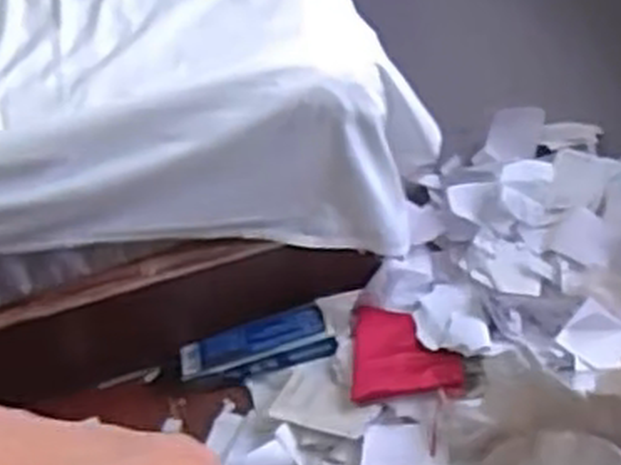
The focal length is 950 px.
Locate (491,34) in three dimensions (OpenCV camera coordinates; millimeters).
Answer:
(420, -461, 2227)

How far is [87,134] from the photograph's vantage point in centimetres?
117.7

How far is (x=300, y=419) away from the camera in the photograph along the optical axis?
1370 mm

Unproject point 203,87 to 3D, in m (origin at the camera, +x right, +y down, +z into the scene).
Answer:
(-0.115, -0.163, 1.171)

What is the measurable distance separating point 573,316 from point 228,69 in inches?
20.99

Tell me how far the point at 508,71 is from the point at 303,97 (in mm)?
1128

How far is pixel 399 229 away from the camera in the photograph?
1317mm

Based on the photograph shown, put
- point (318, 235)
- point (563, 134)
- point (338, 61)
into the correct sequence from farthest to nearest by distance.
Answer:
point (563, 134) → point (318, 235) → point (338, 61)

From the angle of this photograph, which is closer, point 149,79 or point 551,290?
point 149,79

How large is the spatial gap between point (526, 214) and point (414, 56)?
987mm

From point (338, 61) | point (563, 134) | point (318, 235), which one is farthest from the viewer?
point (563, 134)

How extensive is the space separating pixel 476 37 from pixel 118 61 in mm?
1221

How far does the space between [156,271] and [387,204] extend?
31.5 centimetres

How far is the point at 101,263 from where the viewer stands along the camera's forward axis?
130.1cm

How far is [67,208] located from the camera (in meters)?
1.22

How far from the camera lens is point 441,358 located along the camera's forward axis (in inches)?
51.47

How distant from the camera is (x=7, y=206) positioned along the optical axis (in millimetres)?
1197

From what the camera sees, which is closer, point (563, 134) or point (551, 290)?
point (551, 290)

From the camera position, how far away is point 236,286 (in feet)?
4.63

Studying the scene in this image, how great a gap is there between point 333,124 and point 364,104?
0.04 m

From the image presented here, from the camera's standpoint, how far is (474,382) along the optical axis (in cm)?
129.5

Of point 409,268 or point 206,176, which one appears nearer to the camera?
point 206,176

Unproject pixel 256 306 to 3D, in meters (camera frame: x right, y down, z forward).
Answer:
(-0.073, 0.110, 1.431)
